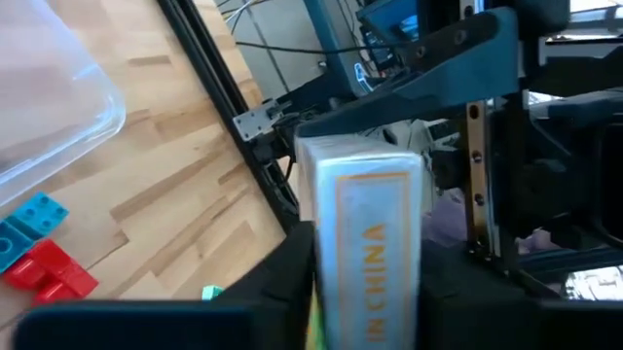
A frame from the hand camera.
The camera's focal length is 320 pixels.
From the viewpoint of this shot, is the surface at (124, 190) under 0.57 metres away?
yes

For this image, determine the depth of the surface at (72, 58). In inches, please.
9.6

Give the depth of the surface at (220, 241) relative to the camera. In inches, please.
19.8

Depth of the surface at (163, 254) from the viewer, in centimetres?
40.9

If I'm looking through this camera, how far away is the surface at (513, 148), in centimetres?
13.2

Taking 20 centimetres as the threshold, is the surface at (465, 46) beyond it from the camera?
no

